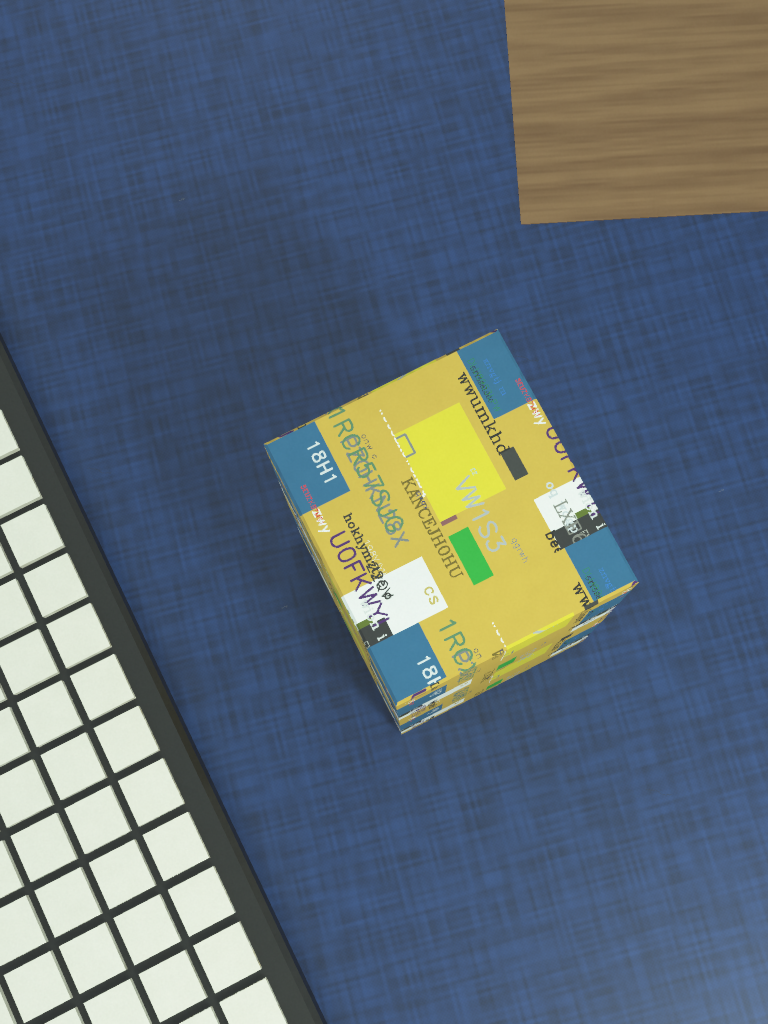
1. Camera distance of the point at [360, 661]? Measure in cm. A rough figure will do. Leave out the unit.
47
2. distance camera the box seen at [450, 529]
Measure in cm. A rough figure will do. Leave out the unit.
35
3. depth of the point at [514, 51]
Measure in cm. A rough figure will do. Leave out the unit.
52
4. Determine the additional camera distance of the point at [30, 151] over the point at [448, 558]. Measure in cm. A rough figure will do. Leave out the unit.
16
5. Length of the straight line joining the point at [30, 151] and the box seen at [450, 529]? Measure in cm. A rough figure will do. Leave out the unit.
26
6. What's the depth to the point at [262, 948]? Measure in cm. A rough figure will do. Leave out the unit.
44
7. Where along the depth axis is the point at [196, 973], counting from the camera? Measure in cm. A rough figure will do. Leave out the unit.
43
